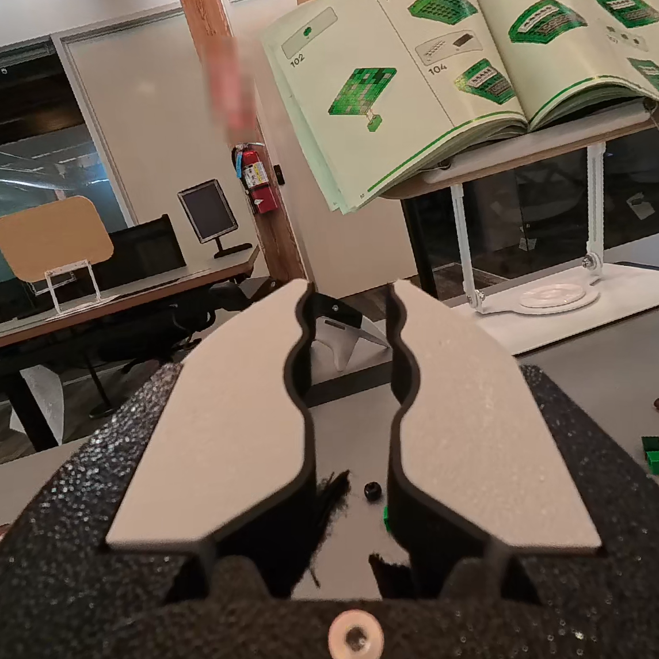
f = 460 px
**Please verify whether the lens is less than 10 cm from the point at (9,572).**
yes

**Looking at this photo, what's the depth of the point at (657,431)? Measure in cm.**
Approximately 24.7 cm.

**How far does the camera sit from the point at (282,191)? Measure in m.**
It's roughly 3.739 m from the lens.

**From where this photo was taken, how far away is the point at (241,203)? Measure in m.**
I'd say 3.689 m.

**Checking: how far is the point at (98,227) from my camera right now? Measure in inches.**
Close to 66.4 in.

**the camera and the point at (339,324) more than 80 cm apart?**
no

